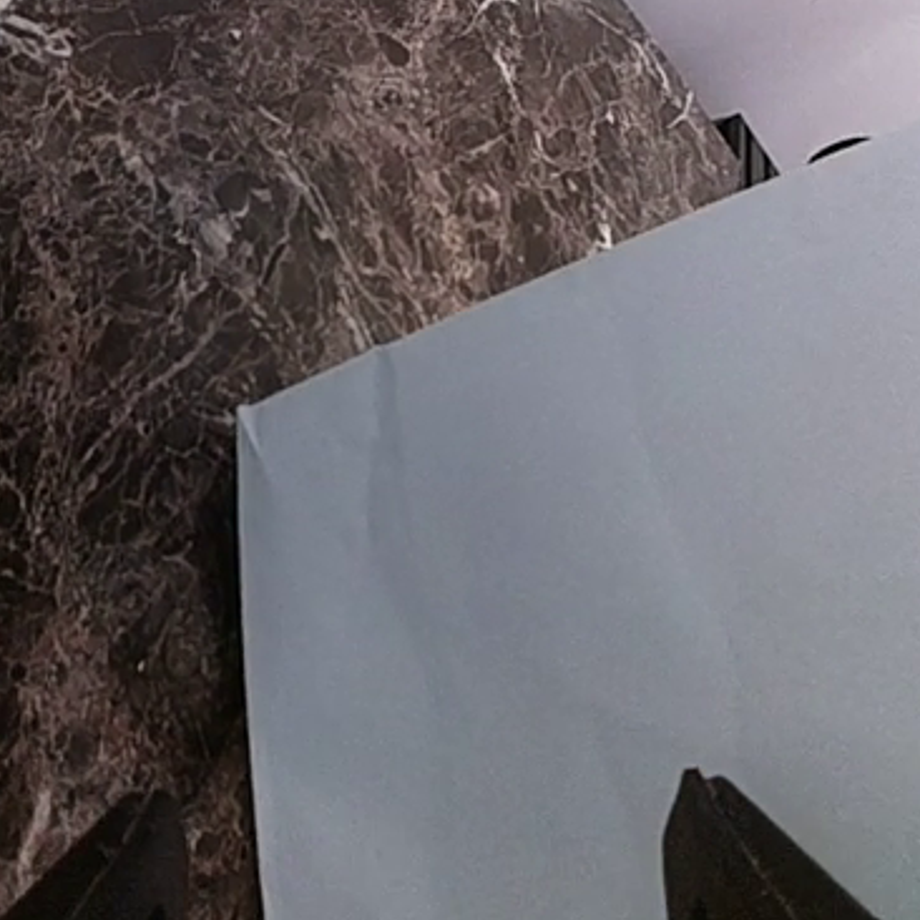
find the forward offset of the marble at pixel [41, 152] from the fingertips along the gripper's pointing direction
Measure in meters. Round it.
Measured along the approach axis, the fingertips are short of the marble at pixel [41, 152] by 0.13 meters.
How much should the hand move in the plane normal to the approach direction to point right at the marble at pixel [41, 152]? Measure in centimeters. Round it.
In the gripper's own frame, pointing the fingers straight at the marble at pixel [41, 152] calls for a shift of 9 centimeters to the left and 6 centimeters up.
